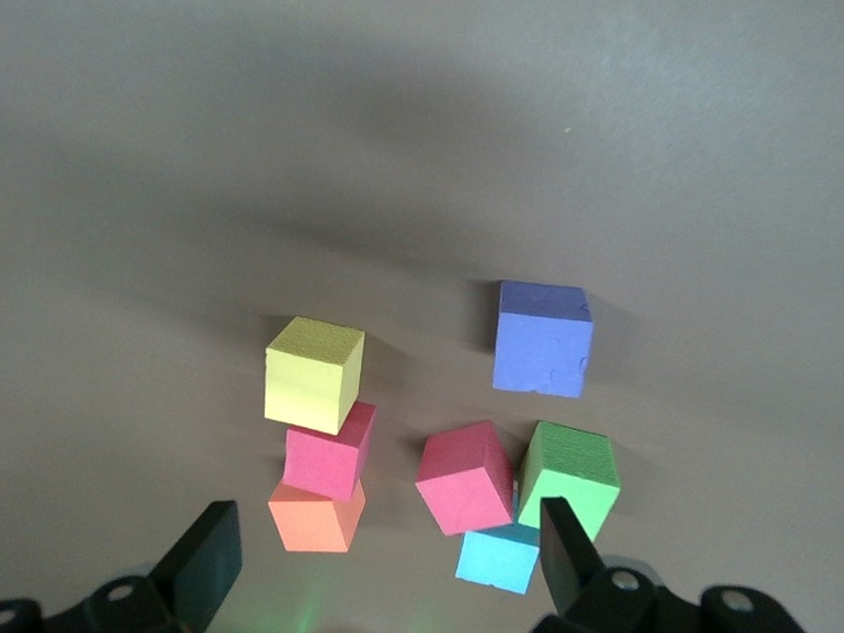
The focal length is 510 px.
Prompt: From fingertips to the purple foam cube, what's the distance? Measure in centimeters.
Response: 19.3 centimeters

